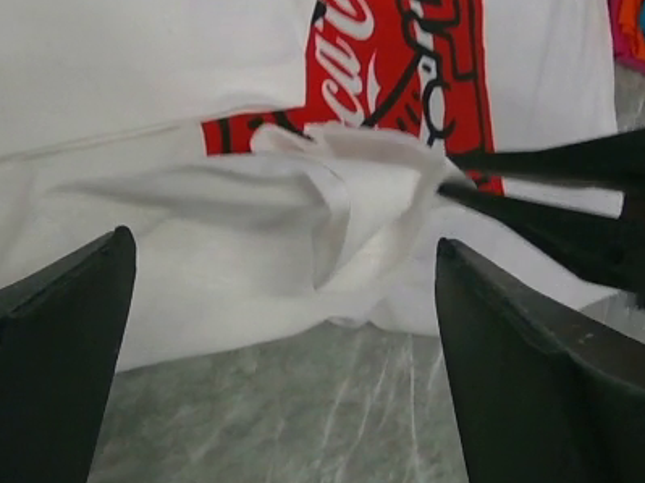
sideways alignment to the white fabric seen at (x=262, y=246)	Left by 0.02 m
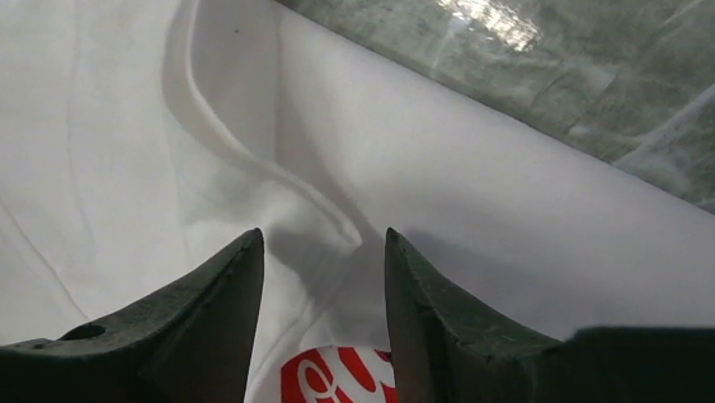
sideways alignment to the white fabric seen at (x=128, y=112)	Left by 0.07 m
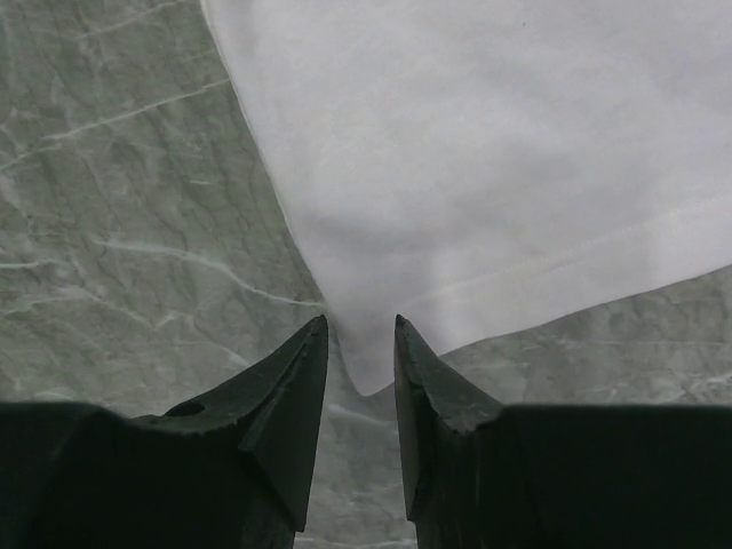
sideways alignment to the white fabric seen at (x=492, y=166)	Right by 0.04 m
